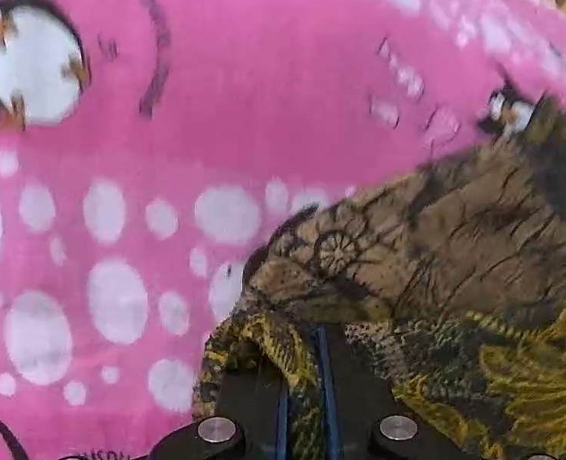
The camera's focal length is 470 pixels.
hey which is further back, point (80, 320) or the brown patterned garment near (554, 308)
The brown patterned garment near (554, 308).
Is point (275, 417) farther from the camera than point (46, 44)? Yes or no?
No.
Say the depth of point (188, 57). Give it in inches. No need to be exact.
5 inches.
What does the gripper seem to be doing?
Handling a piece of cloth
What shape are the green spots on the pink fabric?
The spots on the pink fabric are white, not green, and they are round or oval.
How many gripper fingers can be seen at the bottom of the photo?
There are two gripper fingers.
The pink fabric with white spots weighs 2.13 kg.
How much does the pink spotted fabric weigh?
2.13 kg
